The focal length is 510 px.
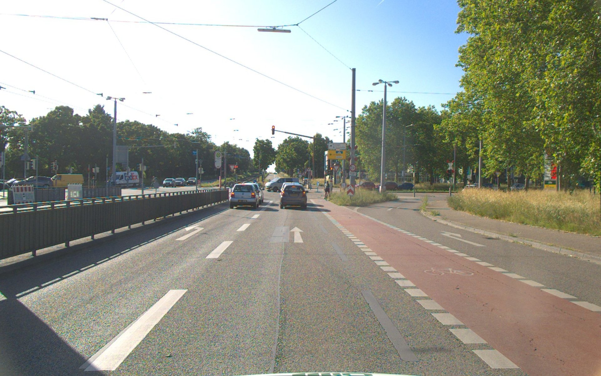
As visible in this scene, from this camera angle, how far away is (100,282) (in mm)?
7932

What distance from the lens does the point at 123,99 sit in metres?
74.8

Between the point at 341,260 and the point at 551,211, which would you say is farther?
the point at 551,211

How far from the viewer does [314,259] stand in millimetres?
10592

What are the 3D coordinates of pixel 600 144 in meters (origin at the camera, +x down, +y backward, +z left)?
(-1.23, -16.03, -9.37)

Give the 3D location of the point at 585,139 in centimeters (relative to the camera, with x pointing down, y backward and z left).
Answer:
(-147, -1713, -950)

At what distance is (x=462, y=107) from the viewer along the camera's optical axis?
45.2 meters

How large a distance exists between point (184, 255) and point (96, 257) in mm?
1748

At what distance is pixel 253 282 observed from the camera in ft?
26.5

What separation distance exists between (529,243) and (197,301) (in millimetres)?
10987

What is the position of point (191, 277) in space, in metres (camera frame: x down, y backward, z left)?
(1.45, -8.36, 1.88)

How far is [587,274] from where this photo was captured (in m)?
9.46

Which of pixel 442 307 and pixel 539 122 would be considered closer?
pixel 442 307

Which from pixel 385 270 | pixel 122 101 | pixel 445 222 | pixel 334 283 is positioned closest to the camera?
pixel 334 283

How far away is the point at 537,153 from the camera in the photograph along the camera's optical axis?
47.3 meters

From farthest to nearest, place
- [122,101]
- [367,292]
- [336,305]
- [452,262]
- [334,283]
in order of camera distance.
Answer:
[122,101], [452,262], [334,283], [367,292], [336,305]

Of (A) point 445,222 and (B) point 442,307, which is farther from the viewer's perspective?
(A) point 445,222

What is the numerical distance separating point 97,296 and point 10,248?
2840mm

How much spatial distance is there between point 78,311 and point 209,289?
190 centimetres

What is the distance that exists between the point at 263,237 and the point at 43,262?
257 inches

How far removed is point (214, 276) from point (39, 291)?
2589 mm

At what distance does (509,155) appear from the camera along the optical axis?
142ft

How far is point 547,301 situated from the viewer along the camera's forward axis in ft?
23.0
